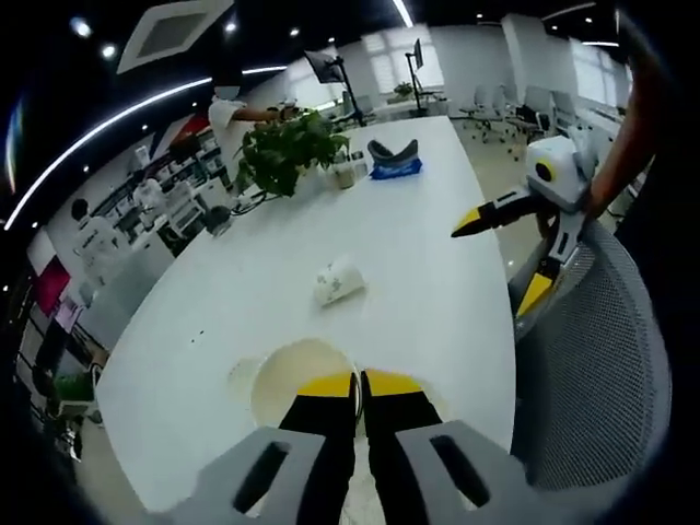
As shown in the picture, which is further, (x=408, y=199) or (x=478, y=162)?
(x=478, y=162)

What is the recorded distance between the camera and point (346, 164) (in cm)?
74.5

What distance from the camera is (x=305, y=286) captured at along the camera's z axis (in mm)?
458

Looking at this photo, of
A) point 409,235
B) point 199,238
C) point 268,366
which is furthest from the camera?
point 199,238

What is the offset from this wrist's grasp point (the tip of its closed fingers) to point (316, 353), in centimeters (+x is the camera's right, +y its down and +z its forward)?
(-2.0, 0.3, 0.2)

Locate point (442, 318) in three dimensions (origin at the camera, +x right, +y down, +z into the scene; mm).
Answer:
(129, 83, 318)

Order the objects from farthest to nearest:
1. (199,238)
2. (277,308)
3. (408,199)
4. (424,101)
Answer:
(424,101) > (199,238) > (408,199) > (277,308)

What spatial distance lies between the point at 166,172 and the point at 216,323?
522.2 cm

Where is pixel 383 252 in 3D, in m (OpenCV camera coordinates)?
(0.057, -0.021, 0.467)

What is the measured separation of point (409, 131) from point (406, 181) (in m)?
0.77

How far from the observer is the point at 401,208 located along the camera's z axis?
0.57 metres

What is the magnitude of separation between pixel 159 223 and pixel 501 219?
3198mm

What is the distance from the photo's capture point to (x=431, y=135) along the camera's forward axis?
1.06 meters

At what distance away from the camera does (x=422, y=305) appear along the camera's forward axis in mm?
346

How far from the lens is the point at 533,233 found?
4.462 ft

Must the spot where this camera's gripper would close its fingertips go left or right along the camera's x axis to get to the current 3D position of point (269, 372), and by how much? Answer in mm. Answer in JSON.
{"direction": "left", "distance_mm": 49}

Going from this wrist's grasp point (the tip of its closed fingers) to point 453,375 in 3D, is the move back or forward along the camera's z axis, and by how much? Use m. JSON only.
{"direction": "forward", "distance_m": 0.126}

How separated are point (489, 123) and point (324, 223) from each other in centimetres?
389.5

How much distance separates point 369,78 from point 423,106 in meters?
2.50

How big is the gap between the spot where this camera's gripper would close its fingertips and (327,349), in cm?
1.3

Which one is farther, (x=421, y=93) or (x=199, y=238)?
(x=421, y=93)

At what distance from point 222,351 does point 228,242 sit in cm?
49.3

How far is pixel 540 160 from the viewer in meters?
0.17

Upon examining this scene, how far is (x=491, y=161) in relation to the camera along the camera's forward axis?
2.34m

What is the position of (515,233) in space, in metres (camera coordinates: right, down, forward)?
(1.208, -0.216, 1.427)

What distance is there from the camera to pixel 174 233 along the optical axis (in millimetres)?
2188

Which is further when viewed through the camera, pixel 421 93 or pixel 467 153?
pixel 467 153
